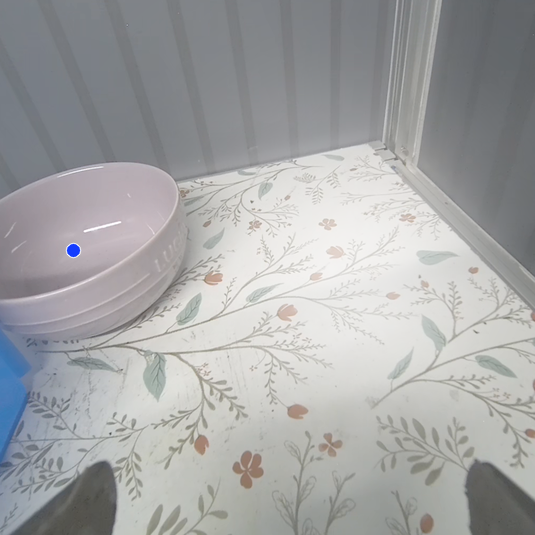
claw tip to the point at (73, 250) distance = 0.325 m
